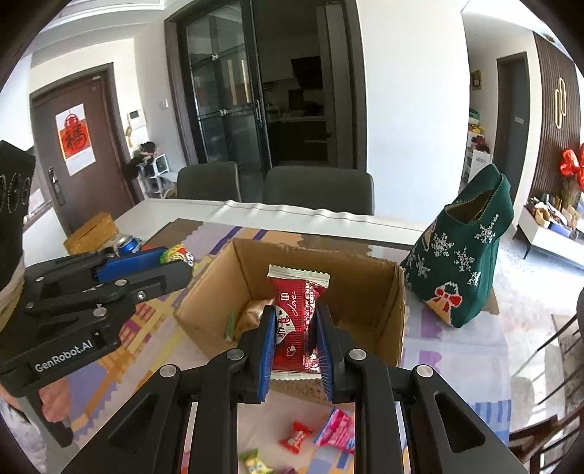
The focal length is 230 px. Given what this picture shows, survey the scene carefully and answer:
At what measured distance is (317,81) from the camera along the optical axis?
2.671m

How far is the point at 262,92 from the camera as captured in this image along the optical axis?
4.154 feet

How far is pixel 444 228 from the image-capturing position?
0.267 metres

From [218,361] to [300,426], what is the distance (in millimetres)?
236

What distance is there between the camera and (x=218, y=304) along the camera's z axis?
29.5 cm

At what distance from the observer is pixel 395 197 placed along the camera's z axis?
128.1 centimetres

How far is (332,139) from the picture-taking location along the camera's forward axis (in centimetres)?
145.0

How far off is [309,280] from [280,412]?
9.43 inches

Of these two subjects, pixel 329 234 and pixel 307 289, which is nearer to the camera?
pixel 307 289

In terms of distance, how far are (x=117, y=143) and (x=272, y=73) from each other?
8.459 ft

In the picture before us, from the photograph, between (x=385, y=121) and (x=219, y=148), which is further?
(x=219, y=148)

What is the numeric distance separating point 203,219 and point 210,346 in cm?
57.7

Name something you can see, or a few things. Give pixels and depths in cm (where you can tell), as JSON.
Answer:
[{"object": "tan packet", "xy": [255, 314]}, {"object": "green stick", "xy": [230, 325], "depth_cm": 32.8}, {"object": "green snack", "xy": [179, 253], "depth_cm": 13.7}, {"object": "red snack packet", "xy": [297, 314], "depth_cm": 10.9}, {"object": "pink packet", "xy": [337, 430], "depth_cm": 20.3}]

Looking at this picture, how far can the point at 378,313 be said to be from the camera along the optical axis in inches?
11.98

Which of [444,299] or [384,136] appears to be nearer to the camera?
[444,299]

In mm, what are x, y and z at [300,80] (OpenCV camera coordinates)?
(86, -2627, 2737)

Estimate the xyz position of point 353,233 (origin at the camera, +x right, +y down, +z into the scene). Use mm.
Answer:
(149, -47, 568)

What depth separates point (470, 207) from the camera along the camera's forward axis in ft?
0.836
